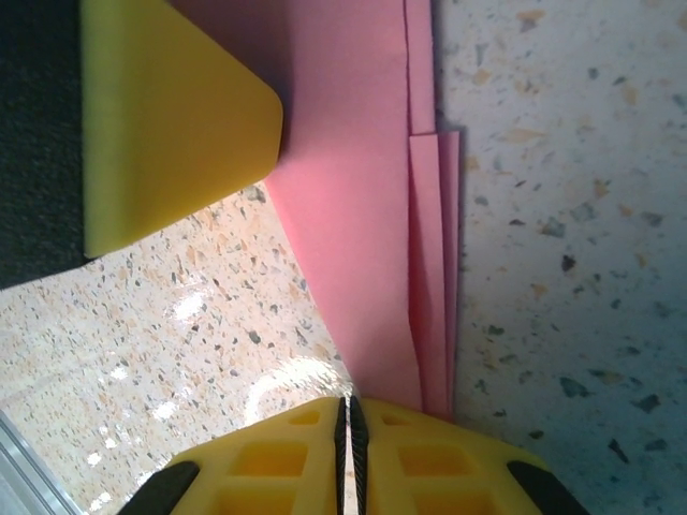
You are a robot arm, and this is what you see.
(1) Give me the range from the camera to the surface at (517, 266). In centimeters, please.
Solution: 6.7 centimeters.
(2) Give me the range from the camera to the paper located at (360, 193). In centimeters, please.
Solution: 7.6 centimeters.
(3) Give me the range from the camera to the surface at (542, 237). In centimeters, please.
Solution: 6.4 centimeters.
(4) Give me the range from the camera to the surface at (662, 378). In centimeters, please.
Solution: 6.0 centimeters.
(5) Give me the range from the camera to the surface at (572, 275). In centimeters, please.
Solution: 6.3 centimeters.
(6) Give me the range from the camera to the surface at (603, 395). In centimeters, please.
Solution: 6.5 centimeters.
